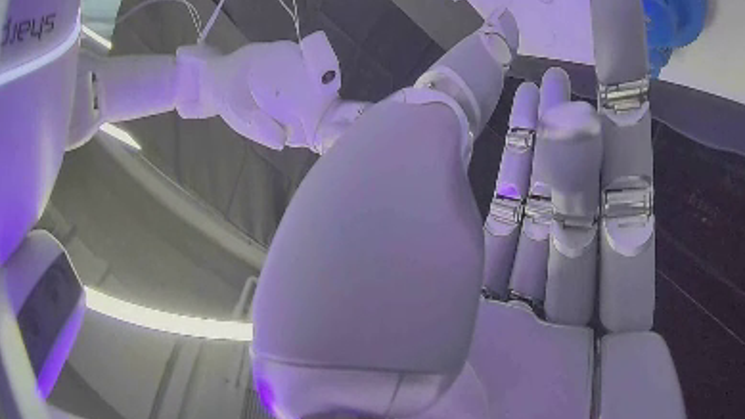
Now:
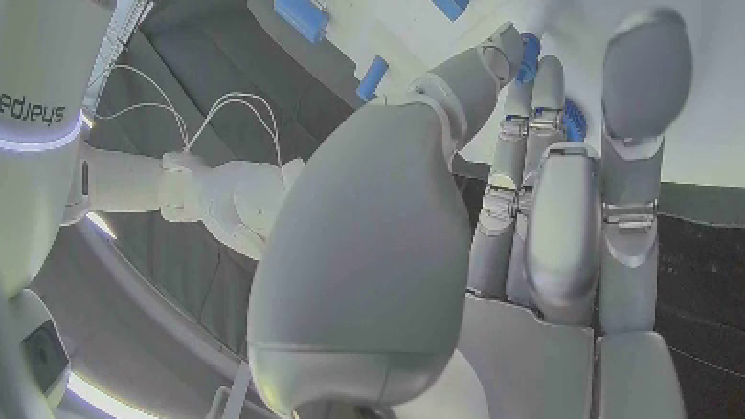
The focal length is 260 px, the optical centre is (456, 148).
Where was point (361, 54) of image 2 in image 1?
out of view
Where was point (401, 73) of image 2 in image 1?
out of view
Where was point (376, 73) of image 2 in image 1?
out of view
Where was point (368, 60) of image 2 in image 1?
out of view
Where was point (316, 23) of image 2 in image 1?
out of view
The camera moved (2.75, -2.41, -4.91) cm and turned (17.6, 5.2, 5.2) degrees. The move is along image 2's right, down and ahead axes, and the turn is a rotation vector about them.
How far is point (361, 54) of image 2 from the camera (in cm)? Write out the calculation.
In image 1: out of view, so can't triangulate
Estimated depth ≈ 29.3 cm
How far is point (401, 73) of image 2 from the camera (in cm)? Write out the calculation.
In image 1: out of view, so can't triangulate
Estimated depth ≈ 26.3 cm
